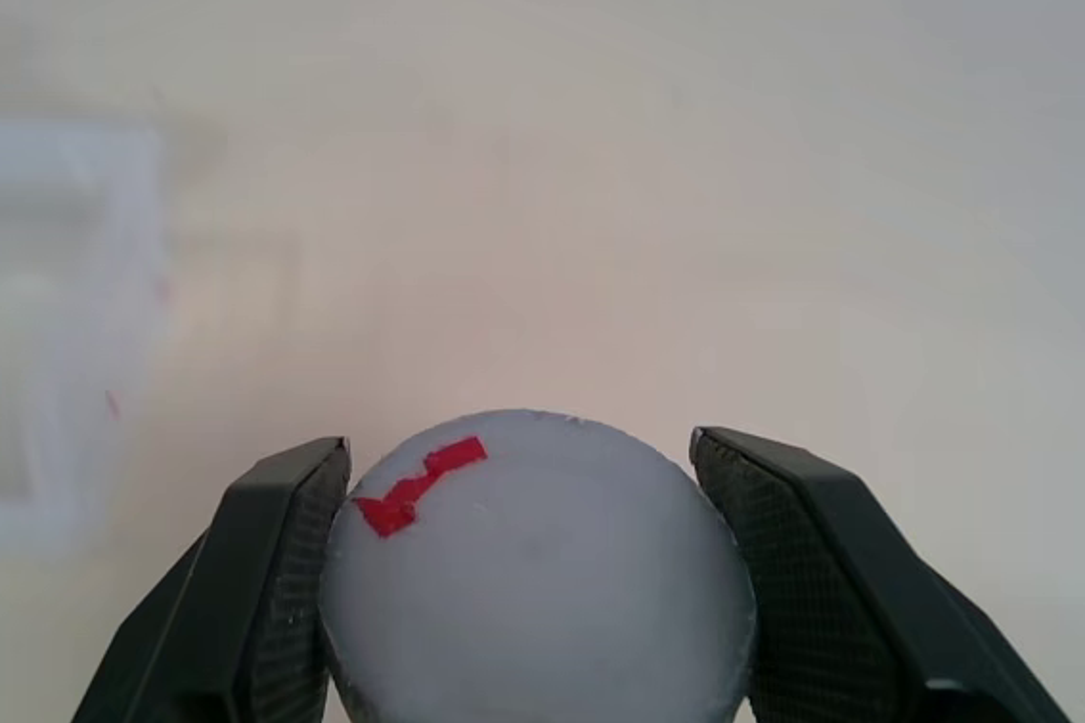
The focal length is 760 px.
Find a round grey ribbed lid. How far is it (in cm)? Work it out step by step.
Pixel: (538, 613)
Endpoints: (324, 583), (750, 659)
Apparent size = √((750 - 324)² + (659 - 583)²) = 433 px
Actual size ≈ 4.4 cm
Distance from the camera = focal length · actual size / apparent size = 760 · 4.4 / 433 = 7.7 cm
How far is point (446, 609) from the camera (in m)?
0.075
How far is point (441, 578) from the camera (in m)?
0.078
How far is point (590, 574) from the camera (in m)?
0.078
